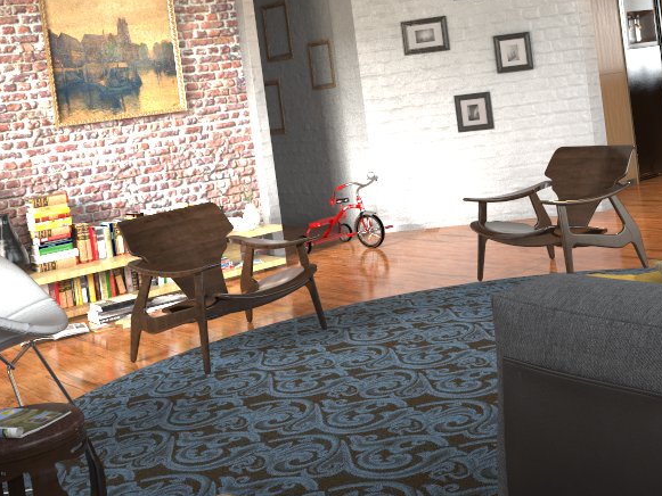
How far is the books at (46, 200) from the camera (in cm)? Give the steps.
Opposite edges: (24, 203), (68, 197)
Real size: about 32.6 cm
Apparent size = sqrt((68 - 24)^2 + (203 - 197)^2) = 44 px
Focal length: about 1010 px
Depth = focal length * real size / apparent size = 1010 * 32.6 / 44 = 748.3 cm
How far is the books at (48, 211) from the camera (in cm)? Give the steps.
Opposite edges: (26, 216), (69, 209)
Real size: about 31.7 cm
Apparent size = sqrt((69 - 26)^2 + (216 - 209)^2) = 44 px
Depth = focal length * real size / apparent size = 1010 * 31.7 / 44 = 727.7 cm
